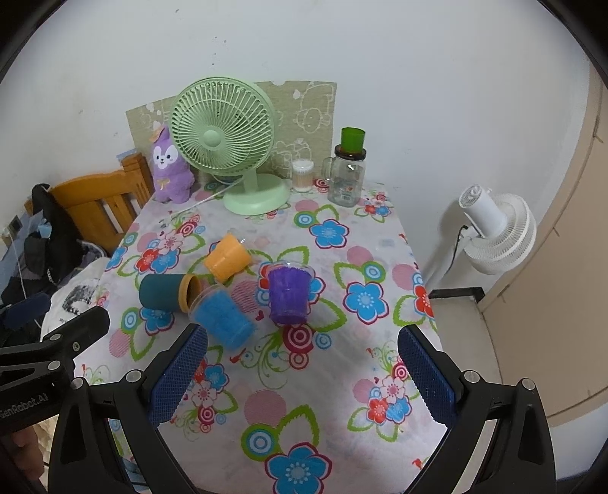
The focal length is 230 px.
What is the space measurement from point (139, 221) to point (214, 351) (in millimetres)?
457

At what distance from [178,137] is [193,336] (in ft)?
1.432

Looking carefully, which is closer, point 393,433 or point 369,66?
point 393,433

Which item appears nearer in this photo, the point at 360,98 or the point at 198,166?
the point at 198,166

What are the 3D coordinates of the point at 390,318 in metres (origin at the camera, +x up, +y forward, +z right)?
(-0.099, 0.365, 0.147)

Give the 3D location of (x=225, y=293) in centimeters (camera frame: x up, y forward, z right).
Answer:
(-5.0, 33.1, -11.5)

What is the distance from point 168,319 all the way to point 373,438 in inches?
14.98

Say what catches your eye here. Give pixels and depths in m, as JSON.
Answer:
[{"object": "orange cup", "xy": [227, 257], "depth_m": 0.382}, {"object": "blue cup", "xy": [224, 321], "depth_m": 0.302}, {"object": "white fan", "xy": [494, 228], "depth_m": 0.523}, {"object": "purple cup", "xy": [289, 295], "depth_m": 0.332}]

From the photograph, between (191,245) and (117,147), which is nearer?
(191,245)

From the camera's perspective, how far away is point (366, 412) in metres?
0.267

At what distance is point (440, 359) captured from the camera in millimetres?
75

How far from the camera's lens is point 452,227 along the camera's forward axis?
0.789 metres

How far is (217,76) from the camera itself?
278 mm

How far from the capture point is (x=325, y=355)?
0.327 m

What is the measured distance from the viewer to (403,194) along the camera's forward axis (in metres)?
0.696

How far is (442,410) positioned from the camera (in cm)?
6.0

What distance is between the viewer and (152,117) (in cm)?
47.4

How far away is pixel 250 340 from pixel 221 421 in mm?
137
